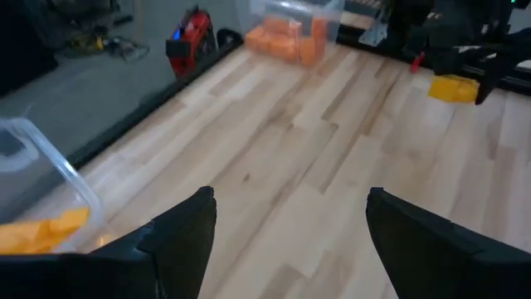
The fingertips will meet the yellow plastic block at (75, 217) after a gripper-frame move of 30.1 cm left, 17.3 cm down and 24.5 cm forward.
